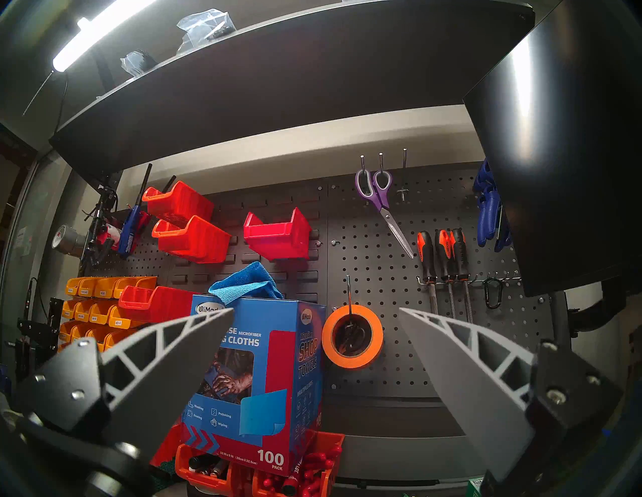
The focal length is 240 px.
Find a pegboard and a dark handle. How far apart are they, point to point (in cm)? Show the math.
Pegboard: pixel (366, 252), depth ~ 53.8 cm
Dark handle: pixel (424, 244), depth ~ 47.9 cm
Gap across the image ~ 10.7 cm
Depth gap = 53.8 - 47.9 = 5.9 cm
Total distance = sqrt(gap across the image**2 + depth gap**2) = sqrt(10.7**2 + 5.9**2) = 12.2 cm
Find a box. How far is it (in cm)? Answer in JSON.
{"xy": [252, 413], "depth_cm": 30.3}
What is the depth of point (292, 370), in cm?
30.9
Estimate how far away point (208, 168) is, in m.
0.923
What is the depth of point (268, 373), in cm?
31.4
